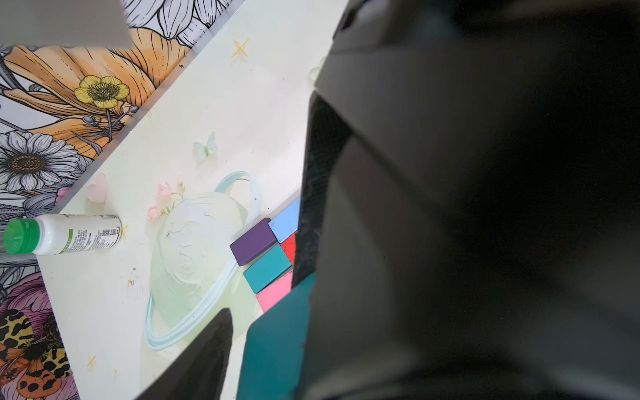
What does the teal block at (272, 264) measure lengthwise? Tell me briefly. Answer: Around 5.9 centimetres, longest side.
The teal block at (272, 264) — depth? Tell me briefly. Answer: Approximately 27.2 centimetres.
